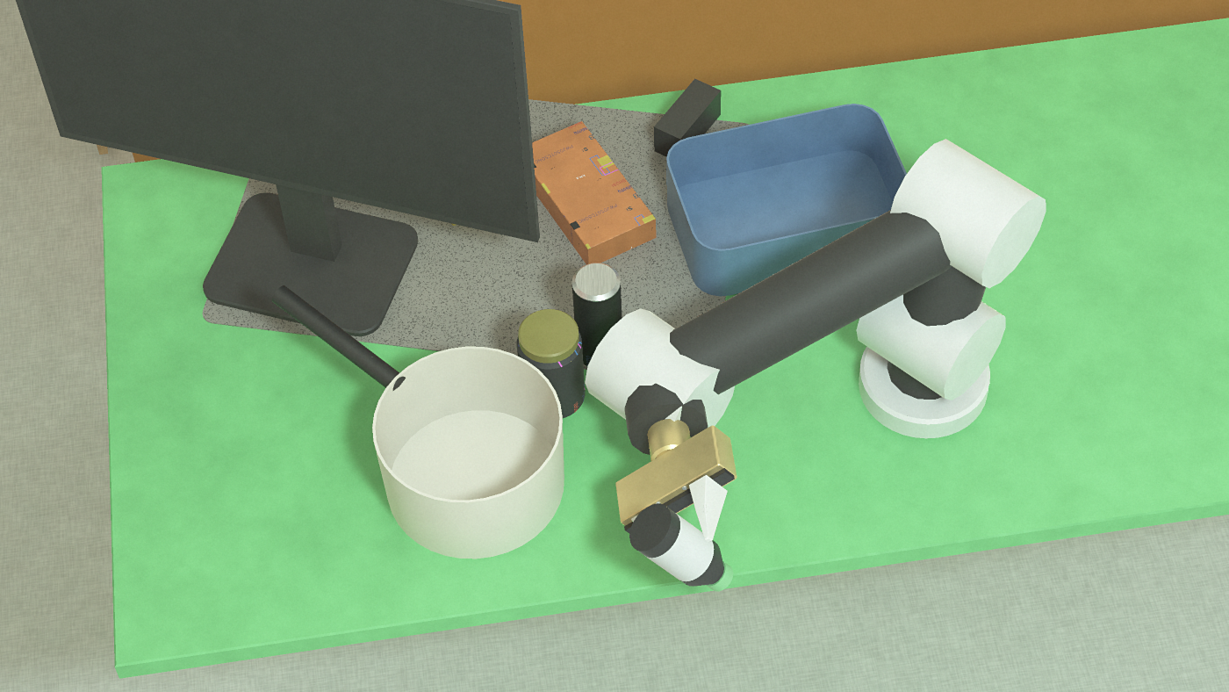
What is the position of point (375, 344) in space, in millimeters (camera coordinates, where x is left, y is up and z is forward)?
(273, 2, 2616)

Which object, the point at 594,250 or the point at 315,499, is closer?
the point at 315,499

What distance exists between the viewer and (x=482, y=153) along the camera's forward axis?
95.17 inches

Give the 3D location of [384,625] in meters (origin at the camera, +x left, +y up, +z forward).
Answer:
(0.240, -0.293, 2.396)

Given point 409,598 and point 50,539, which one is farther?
point 50,539

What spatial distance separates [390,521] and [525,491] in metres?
0.185

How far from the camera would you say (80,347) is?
3.590 meters

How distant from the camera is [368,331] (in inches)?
102.96

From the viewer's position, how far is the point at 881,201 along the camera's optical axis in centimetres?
271.7

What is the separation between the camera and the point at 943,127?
2791 millimetres

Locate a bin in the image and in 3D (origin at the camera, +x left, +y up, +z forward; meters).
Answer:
(777,191), at (-0.194, 0.184, 2.731)

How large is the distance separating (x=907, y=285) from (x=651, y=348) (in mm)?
273

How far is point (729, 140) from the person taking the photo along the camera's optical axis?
2.697m

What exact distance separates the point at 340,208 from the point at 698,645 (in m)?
0.901

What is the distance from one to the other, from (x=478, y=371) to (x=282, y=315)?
278 millimetres

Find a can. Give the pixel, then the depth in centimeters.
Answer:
[595, 304], 248.3 centimeters

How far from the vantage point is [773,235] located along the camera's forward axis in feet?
8.826

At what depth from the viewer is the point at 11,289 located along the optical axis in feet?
12.019

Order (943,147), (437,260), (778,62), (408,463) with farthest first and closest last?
(778,62)
(437,260)
(408,463)
(943,147)
